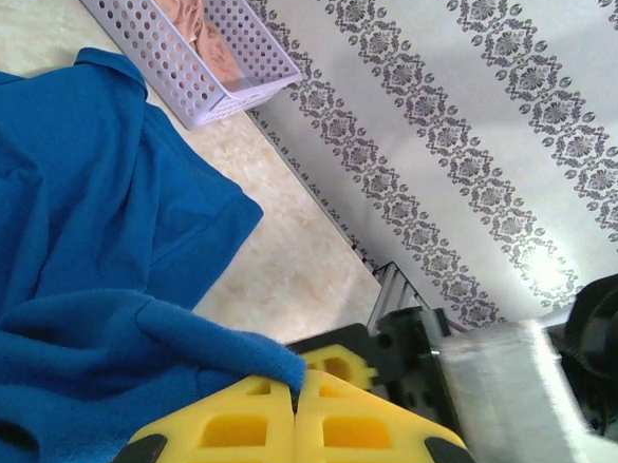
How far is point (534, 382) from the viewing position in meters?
0.106

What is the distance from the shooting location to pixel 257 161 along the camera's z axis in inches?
23.92

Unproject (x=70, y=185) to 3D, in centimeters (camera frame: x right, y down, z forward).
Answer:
(-19.7, -3.8, 33.4)

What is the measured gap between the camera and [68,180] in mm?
334

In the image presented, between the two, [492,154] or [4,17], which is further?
[492,154]

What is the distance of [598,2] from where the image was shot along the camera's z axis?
1.748ft

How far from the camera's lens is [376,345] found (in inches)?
6.76

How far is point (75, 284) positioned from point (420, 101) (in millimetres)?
547

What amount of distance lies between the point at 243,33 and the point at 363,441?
71.8 centimetres

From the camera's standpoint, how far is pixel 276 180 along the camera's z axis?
2.032 ft

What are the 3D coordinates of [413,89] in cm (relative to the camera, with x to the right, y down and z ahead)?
(16.0, -21.8, 64.6)

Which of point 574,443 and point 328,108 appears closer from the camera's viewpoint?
point 574,443

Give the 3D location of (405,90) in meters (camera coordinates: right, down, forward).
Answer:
(0.148, -0.218, 0.651)

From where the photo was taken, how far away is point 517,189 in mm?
650

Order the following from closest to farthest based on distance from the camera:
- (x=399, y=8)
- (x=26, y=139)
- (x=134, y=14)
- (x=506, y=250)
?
(x=26, y=139), (x=134, y=14), (x=399, y=8), (x=506, y=250)

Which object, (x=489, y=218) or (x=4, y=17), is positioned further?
(x=489, y=218)

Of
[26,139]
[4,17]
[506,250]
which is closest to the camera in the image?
[26,139]

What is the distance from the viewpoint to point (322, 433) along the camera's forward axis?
65 millimetres

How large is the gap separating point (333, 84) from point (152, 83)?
11.74 inches

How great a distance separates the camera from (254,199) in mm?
551

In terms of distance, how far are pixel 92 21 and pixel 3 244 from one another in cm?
34.5

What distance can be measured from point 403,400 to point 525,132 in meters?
0.561

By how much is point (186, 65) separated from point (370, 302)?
0.414 metres
